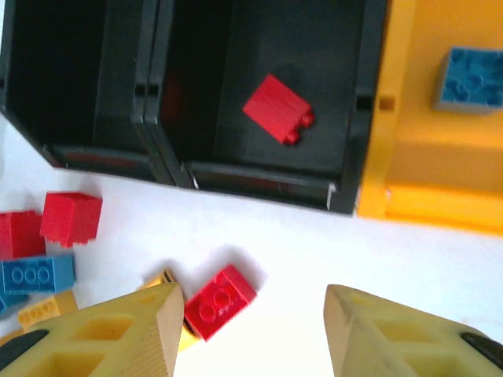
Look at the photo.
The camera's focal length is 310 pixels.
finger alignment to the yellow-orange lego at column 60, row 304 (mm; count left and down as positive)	(175, 146)
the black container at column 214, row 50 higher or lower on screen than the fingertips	higher
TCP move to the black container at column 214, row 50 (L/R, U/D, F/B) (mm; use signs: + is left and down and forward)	(29, -61, 173)
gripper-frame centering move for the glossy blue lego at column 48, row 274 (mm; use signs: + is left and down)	(182, 118)
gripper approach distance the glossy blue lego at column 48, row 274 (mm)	138
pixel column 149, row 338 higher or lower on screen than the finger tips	lower
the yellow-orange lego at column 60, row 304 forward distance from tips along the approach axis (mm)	129
